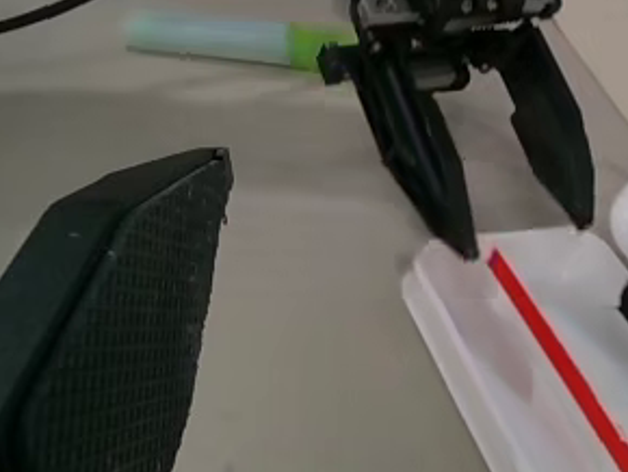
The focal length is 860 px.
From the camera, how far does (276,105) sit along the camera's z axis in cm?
41.1

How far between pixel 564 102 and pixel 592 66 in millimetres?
239

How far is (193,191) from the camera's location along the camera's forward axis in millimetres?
95

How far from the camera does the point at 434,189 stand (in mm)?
277

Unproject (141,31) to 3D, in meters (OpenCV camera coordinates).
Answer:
(-0.085, -0.102, 0.429)

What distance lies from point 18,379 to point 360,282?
256 millimetres

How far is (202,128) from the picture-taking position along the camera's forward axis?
0.39 metres

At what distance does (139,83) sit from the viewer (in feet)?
1.34

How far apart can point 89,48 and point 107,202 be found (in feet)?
1.19

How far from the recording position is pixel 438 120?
29.2cm

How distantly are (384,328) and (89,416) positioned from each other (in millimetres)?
233

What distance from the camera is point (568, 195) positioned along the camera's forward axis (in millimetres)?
300

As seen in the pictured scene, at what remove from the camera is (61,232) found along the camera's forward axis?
7.8cm

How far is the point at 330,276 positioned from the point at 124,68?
16.6cm

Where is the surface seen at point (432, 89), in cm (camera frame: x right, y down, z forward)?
(4.2, -5.3, 30.5)

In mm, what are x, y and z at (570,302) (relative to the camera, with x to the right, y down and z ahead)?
(98, 26, 322)

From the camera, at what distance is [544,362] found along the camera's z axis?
0.967 feet

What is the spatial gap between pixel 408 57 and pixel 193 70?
0.514ft
